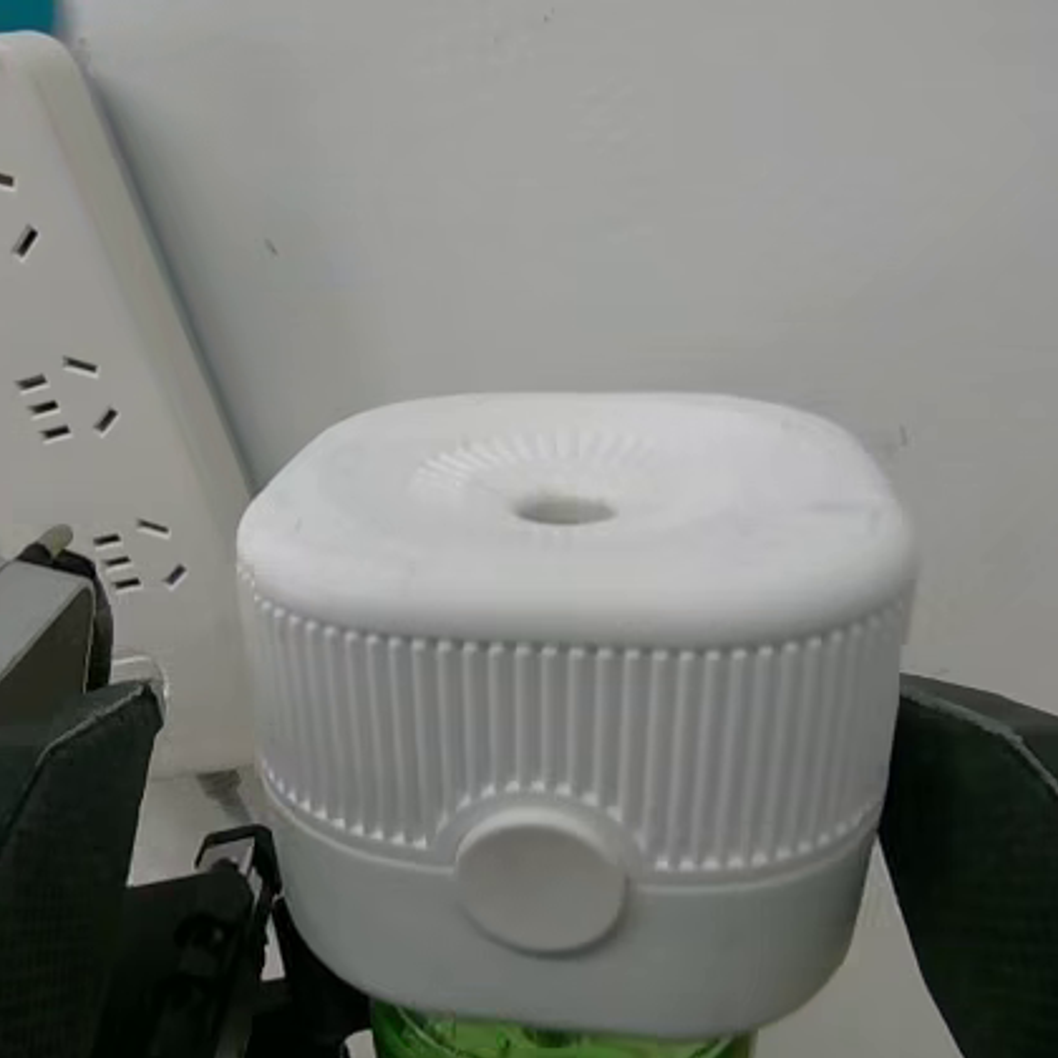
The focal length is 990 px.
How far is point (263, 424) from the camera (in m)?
0.25
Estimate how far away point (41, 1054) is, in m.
0.07
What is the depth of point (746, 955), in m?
0.08
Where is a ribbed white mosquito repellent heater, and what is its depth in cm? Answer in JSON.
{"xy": [570, 683], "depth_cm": 6.8}
